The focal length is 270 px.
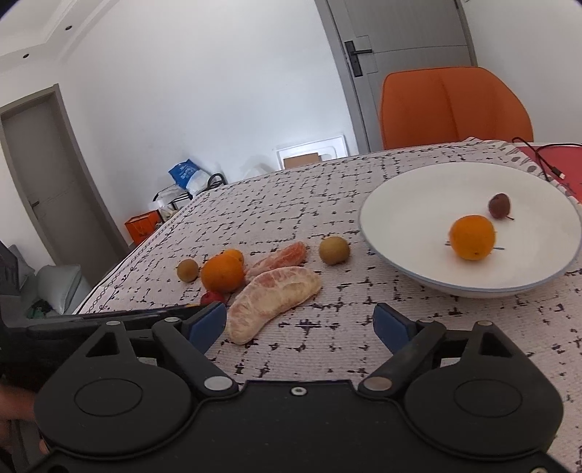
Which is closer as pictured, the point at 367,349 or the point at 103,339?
the point at 103,339

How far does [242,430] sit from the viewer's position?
0.04 m

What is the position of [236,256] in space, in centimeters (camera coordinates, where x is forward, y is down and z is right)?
(27.7, 1.7, -6.5)

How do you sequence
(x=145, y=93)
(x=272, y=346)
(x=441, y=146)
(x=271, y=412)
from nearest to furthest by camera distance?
(x=271, y=412) → (x=272, y=346) → (x=441, y=146) → (x=145, y=93)

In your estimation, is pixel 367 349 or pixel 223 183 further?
pixel 223 183

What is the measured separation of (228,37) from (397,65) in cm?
109.2

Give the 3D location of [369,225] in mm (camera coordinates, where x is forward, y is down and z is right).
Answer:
(221, -12, 59)

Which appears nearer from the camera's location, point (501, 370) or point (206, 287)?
point (501, 370)

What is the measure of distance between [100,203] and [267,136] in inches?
70.64

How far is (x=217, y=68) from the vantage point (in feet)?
4.96

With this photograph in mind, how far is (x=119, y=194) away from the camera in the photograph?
90.59 inches

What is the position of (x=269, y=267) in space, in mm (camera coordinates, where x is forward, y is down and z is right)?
(246, 25, -27)

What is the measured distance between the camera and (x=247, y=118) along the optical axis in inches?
66.35

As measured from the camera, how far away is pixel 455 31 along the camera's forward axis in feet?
3.43

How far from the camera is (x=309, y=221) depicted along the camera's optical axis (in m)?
0.32

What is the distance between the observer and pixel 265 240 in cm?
31.7

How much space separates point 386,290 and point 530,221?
161 millimetres

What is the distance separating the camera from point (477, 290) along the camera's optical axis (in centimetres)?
12.5

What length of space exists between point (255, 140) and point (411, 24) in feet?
4.27

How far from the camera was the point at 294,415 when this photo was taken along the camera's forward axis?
47mm

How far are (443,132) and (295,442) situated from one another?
0.79m

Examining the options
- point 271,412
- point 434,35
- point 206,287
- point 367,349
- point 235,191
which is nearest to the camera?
point 271,412

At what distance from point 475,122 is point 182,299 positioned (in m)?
0.82
